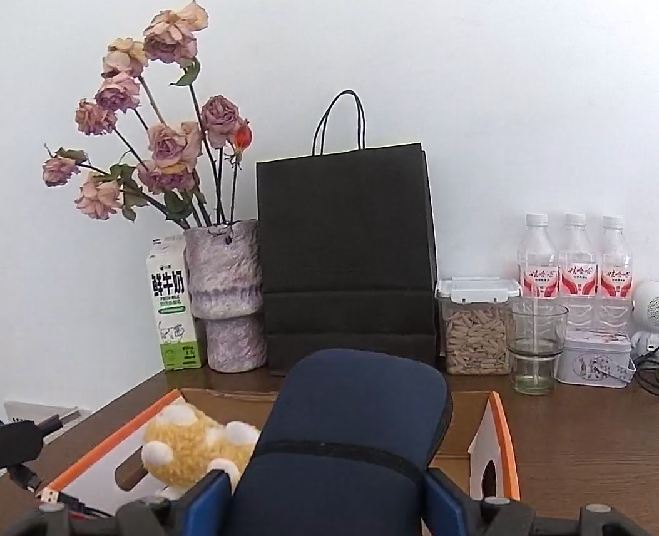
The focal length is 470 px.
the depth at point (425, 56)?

Seen from the camera, point (425, 56) lies at a depth of 68.3 cm.

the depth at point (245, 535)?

Seen from the camera, point (245, 535) lies at a depth of 10.9 cm.

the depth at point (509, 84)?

Seen from the camera, point (509, 84) lies at a depth of 65.2 cm.

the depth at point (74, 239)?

Seen from the camera, point (74, 239) lies at a depth of 93.5 cm.

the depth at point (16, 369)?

Seen from the camera, point (16, 369) lies at a depth of 107.5 cm.

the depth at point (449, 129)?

Seen from the camera, point (449, 129) lies at a depth of 69.0 cm.

